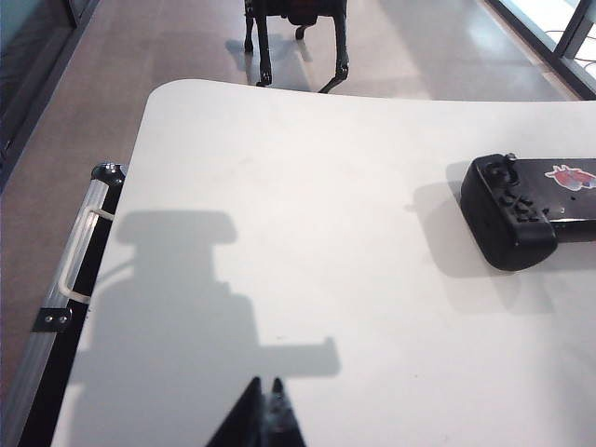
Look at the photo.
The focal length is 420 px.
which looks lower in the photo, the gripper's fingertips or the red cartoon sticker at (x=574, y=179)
the gripper's fingertips
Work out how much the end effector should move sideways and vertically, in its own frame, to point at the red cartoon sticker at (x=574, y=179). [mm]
247 mm right and 70 mm down
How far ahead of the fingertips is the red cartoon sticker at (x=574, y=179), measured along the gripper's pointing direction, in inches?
11.5 in
